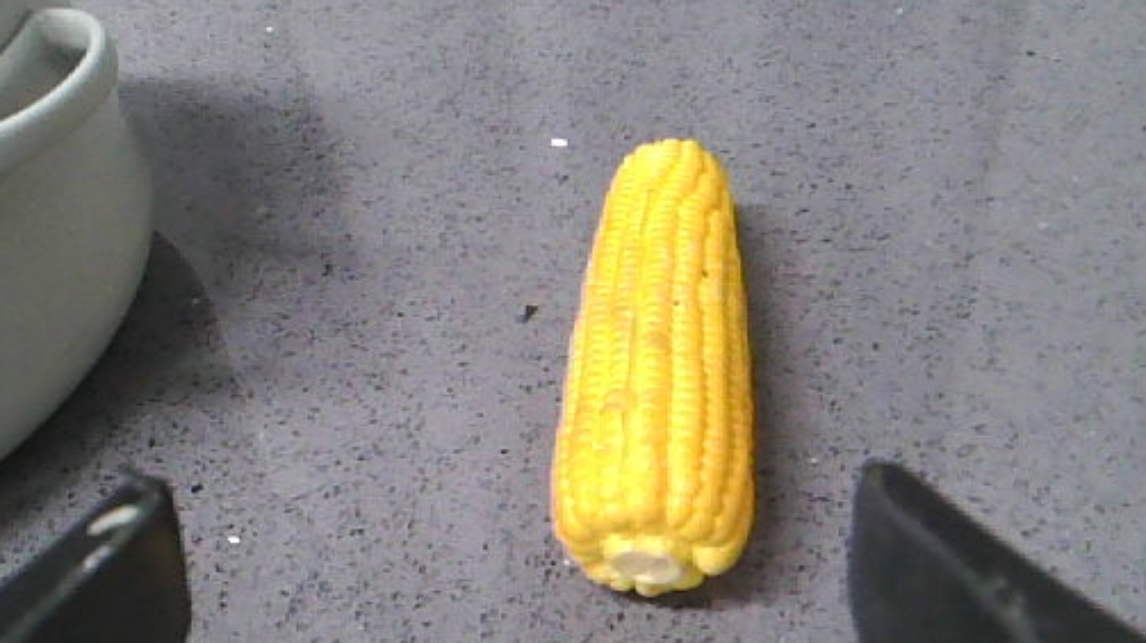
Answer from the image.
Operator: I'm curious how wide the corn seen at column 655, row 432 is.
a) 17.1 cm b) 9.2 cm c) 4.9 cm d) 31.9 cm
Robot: c)
